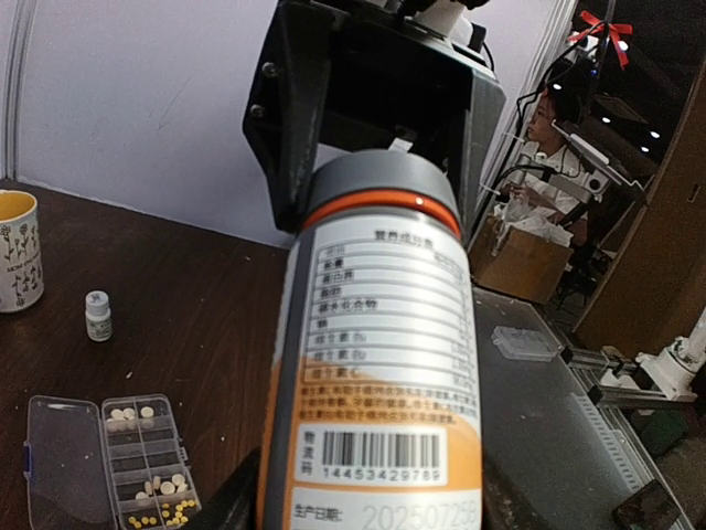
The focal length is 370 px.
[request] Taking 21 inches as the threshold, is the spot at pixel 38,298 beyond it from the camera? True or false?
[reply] false
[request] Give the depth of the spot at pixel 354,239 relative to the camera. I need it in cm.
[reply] about 8.1 centimeters
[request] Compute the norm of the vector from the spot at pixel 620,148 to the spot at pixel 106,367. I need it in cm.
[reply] about 465.1 centimeters
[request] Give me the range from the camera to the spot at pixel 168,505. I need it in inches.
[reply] about 8.8 inches
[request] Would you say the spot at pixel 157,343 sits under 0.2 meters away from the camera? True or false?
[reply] false
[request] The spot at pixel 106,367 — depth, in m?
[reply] about 0.310 meters
